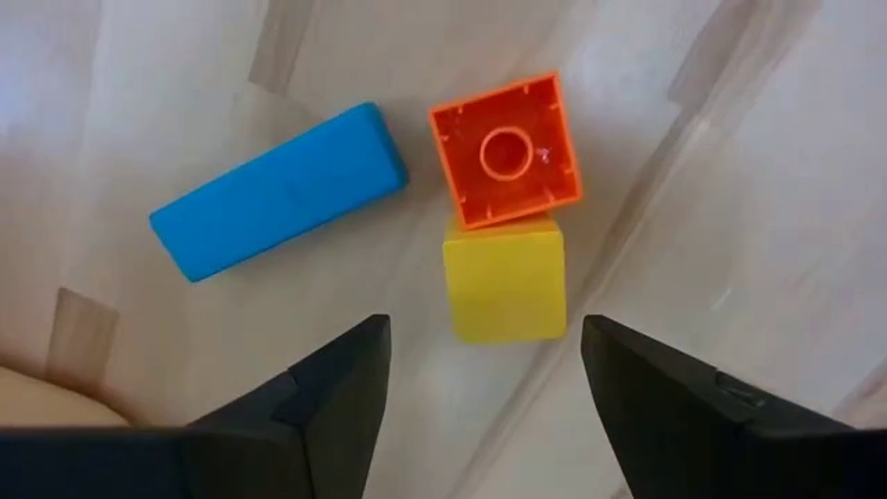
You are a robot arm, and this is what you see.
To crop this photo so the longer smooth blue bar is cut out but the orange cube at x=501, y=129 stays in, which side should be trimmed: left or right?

Left.

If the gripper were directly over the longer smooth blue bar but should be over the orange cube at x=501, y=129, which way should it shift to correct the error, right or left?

Right.

